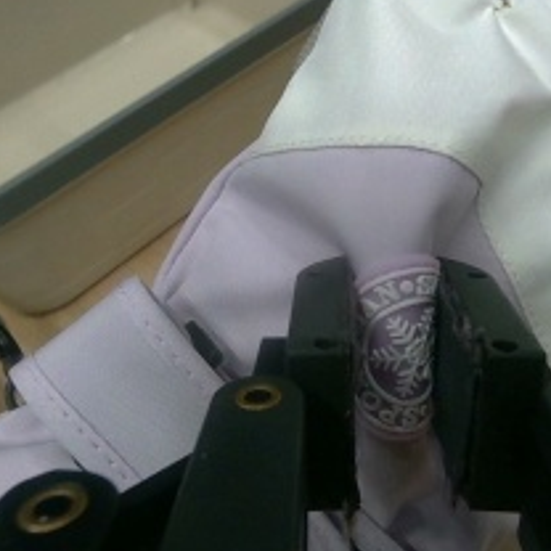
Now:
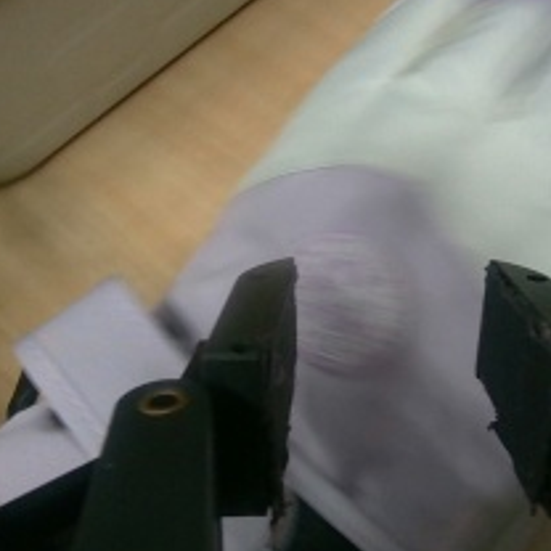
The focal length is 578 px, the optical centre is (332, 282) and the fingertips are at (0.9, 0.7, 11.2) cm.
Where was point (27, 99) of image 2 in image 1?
[75, 252]
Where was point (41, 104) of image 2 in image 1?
[84, 255]
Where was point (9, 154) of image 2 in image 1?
[54, 292]
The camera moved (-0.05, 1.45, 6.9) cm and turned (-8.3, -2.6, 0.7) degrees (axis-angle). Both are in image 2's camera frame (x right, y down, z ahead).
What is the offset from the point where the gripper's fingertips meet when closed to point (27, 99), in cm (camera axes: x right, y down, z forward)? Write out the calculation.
In image 1: (75, 252)
Lens distortion: small
Corrected for the turn = (75, 252) rotated by (8.3, 2.6, -0.7) degrees = (101, 171)
Parallax in x = 101 − 27 = 74 px
Pixels from centre = 101 − 332 = -231 px
Depth = (focal length × move right − pixels from centre × move ahead) / parallax = (578 × (-0.05) − (-231) × 6.9) / 74 = (-28.9 − (-1593.9)) / 74 = 1565 / 74 = 21.1 cm
Right of the camera = (x − centre x) × depth / focal length = (27 − 332) × 21.1 / 578 = -11.1 cm
Down from the camera = (y − centre y) × depth / focal length = (99 − 282) × 21.1 / 578 = -6.7 cm
From the fingertips = (right, down, depth) − fingertips = (-11.1, -6.7, 21.1) − (0.9, 0.7, 11.2) = (-12.0, -7.4, 9.9) cm
Between the fingers? no
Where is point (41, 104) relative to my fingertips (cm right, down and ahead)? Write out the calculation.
In image 1: (84, 255)
Lens distortion: small
Corrected for the turn = (84, 255) rotated by (8.3, 2.6, -0.7) degrees = (110, 174)
Parallax in y = 174 − 104 = 70 px
Pixels from centre = 174 − 282 = -108 px
Depth = (focal length × move down − pixels from centre × move ahead) / parallax = (578 × 1.45 − (-108) × 6.9) / 70 = (838.1 − (-745.2)) / 70 = 1583.3 / 70 = 22.6 cm
Right of the camera = (x − centre x) × depth / focal length = (41 − 332) × 22.6 / 578 = -11.4 cm
Down from the camera = (y − centre y) × depth / focal length = (104 − 282) × 22.6 / 578 = -7.0 cm
From the fingertips = (right, down, depth) − fingertips = (-11.4, -7.0, 22.6) − (0.9, 0.7, 11.2) = (-12.3, -7.7, 11.4) cm
Between the fingers? no
